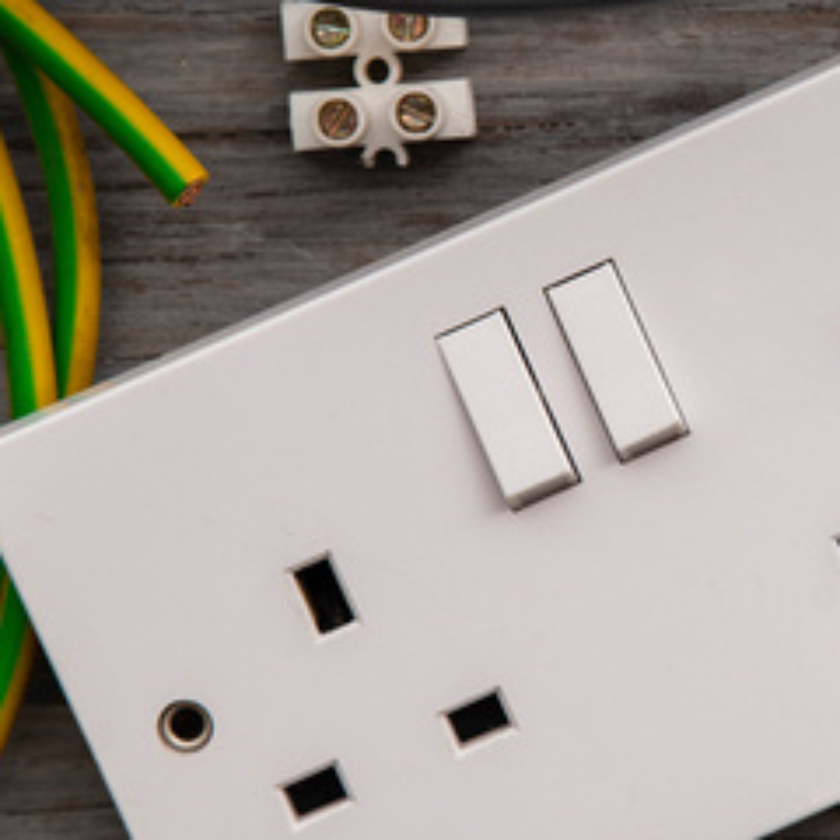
Measure the width of the white rocker switch @ (617, 362) from the image. Roughly is fine. Reply in plain English.

Roughly 0.01 m.

For this image, determine the depth of the white rocker switch @ (617, 362). Roughly is fine. Reply in plain English.

0.38 m.

